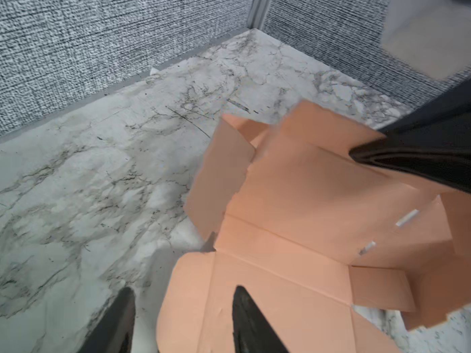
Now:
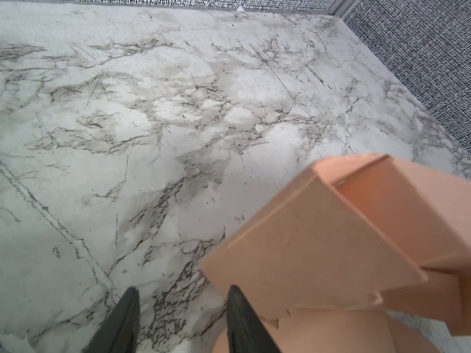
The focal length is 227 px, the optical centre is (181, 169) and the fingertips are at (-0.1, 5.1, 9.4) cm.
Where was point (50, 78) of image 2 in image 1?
out of view
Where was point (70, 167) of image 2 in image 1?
out of view
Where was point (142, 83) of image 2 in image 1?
[55, 208]
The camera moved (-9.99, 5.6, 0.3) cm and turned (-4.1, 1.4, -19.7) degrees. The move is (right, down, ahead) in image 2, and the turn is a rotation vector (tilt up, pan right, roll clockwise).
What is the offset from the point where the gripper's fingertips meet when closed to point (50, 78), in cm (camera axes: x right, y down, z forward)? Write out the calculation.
In image 1: out of view, so can't triangulate
Depth ≈ 19.8 cm
Right of the camera ≈ -11.5 cm
Down from the camera ≈ -7.5 cm
Offset = (right, down, depth) - fingertips = (-11.5, -7.5, 19.8) - (-0.1, 5.1, 9.4) = (-11.4, -12.6, 10.4) cm
Would the fingertips close on that exact spot? no
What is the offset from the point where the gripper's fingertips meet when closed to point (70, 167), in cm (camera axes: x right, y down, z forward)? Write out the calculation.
In image 1: out of view, so can't triangulate
Depth ≈ 16.9 cm
Right of the camera = (x - centre x) × depth / focal length = (70 - 181) × 16.9 / 227 = -8.3 cm
Down from the camera = (y - centre y) × depth / focal length = (167 - 169) × 16.9 / 227 = -0.1 cm
Offset = (right, down, depth) - fingertips = (-8.3, -0.1, 16.9) - (-0.1, 5.1, 9.4) = (-8.2, -5.2, 7.5) cm
Would the fingertips close on that exact spot? no
